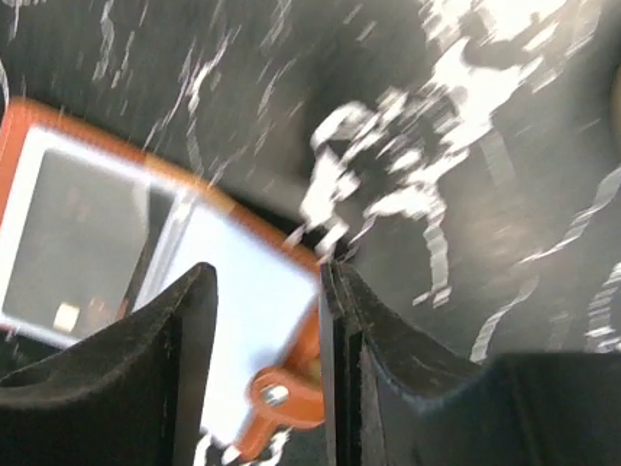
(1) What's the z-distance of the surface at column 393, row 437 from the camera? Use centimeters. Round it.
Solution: Roughly 6 centimeters.
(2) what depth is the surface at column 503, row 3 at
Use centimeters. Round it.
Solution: Roughly 19 centimeters.
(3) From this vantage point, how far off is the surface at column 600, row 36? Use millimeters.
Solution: Roughly 193 millimeters.
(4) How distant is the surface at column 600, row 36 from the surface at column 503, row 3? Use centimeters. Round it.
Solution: Roughly 4 centimeters.
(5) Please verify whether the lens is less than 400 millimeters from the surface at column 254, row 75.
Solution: Yes.
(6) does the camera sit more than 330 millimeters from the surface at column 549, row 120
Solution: No.
